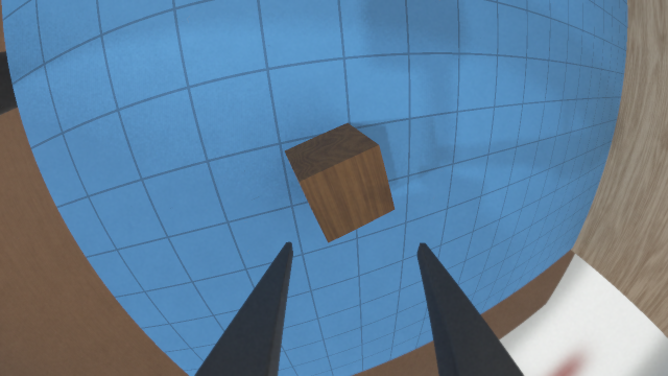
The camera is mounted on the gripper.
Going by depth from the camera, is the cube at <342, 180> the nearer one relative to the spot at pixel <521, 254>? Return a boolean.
true

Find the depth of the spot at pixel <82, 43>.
119 mm

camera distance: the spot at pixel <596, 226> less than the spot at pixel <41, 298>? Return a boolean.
true

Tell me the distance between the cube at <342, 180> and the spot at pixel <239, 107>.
89 mm

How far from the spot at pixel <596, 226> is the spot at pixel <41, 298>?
2656 mm

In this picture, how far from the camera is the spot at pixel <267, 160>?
210 mm

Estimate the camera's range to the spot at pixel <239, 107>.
184 mm

